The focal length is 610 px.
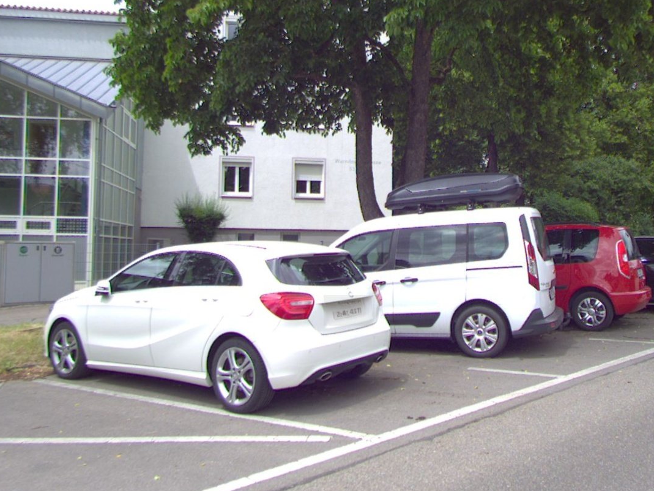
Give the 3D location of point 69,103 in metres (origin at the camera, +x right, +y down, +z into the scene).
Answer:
(-7.14, -3.81, 17.13)

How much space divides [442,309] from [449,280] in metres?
0.35

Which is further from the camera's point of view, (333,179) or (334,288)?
(333,179)

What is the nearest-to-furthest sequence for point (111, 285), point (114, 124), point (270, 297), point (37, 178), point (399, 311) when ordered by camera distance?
point (270, 297) < point (111, 285) < point (399, 311) < point (114, 124) < point (37, 178)

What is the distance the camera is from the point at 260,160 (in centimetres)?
2327

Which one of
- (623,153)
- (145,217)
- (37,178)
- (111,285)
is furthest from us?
(623,153)

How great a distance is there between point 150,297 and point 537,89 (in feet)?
38.6

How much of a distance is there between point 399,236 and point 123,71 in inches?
248

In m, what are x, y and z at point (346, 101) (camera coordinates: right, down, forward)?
(0.52, -3.57, 15.51)

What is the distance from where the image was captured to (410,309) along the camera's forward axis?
7.74 metres

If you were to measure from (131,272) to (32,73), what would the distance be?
1266 centimetres

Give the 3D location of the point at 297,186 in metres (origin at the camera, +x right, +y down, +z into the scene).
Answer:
(-1.12, -2.21, 23.55)

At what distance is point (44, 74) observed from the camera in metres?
19.6

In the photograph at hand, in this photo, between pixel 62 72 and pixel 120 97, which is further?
pixel 62 72

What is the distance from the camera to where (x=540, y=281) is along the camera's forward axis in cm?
712

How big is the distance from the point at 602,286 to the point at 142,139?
59.4 ft

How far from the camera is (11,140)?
70.9ft

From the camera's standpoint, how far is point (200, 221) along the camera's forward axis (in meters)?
21.5

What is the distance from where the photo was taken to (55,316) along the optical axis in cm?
700

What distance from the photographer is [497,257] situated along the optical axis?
730 cm

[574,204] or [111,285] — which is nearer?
[111,285]

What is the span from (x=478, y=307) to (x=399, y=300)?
1.02 m

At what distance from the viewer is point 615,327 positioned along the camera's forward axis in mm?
8998
